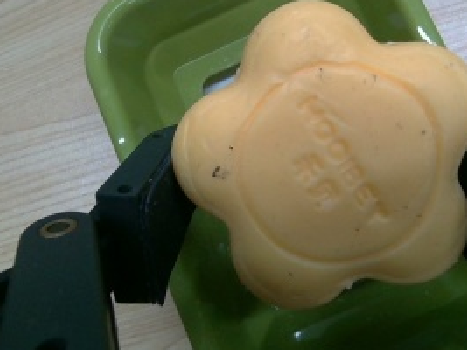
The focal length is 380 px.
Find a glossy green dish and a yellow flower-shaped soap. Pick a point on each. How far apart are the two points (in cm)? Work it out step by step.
Glossy green dish: pixel (172, 27), depth ~ 12.2 cm
Yellow flower-shaped soap: pixel (319, 149), depth ~ 5.9 cm
Offset across the image ~ 5.5 cm
Depth offset = 12.2 - 5.9 = 6.3 cm
Total distance = sqrt(offset across the image**2 + depth offset**2) = sqrt(5.5**2 + 6.3**2) = 8.4 cm
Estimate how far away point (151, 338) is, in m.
0.133
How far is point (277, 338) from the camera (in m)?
0.122
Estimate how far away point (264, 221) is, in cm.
6.1
